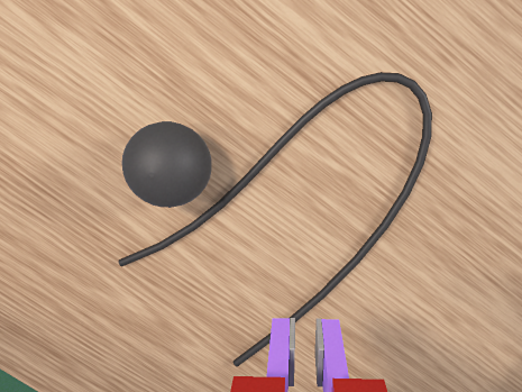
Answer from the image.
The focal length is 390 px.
Give the depth of the ball at column 166, row 164 relative to the camera.
a. 47.2 centimeters
b. 93.1 centimeters
c. 23.9 centimeters
d. 183.7 centimeters
c. 23.9 centimeters
Of the spot at pixel column 95, row 201 and the spot at pixel column 285, row 67, which has the smaller depth?
a. the spot at pixel column 285, row 67
b. the spot at pixel column 95, row 201
a. the spot at pixel column 285, row 67
How far away from the viewer does the spot at pixel column 451, row 337 sit?
a. 16.5 centimeters
b. 30.9 centimeters
c. 4.7 centimeters
d. 8.8 centimeters
b. 30.9 centimeters
If I'm looking through this camera, how far away is the spot at pixel column 55, row 4?
a. 100.6 centimeters
b. 27.5 centimeters
c. 52.6 centimeters
d. 14.4 centimeters
b. 27.5 centimeters
